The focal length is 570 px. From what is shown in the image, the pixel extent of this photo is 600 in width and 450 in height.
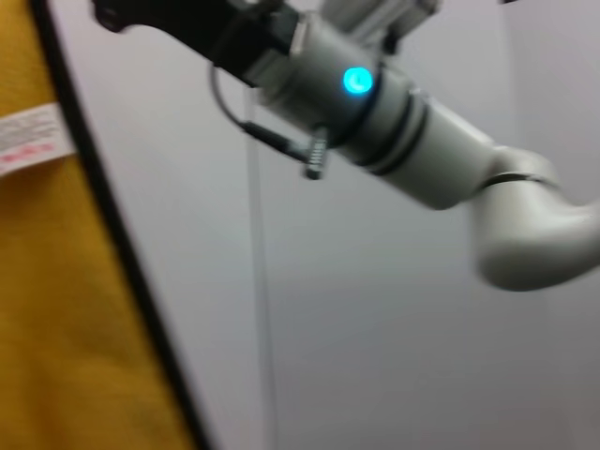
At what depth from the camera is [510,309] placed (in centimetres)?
73.2

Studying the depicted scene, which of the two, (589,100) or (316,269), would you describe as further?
(589,100)

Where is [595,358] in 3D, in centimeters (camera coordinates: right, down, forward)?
(62.8, 27.2, 120.0)

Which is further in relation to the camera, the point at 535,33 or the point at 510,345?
the point at 535,33

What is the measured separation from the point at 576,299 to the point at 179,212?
956 millimetres

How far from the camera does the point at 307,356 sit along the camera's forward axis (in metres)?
0.789

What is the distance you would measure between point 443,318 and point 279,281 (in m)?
0.232

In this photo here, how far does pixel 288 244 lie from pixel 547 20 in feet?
3.151

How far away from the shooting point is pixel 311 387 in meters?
0.779

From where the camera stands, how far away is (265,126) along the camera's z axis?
865mm

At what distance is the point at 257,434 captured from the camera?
71.0 centimetres

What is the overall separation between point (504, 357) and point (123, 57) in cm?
57.2

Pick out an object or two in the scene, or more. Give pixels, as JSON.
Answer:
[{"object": "towel", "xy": [55, 281]}]

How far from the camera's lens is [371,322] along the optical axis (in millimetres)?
778

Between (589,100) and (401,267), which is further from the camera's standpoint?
(589,100)

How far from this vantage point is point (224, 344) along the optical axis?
687 millimetres

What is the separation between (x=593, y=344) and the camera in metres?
1.208

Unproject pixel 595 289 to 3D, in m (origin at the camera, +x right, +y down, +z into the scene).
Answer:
(0.643, 0.131, 1.229)
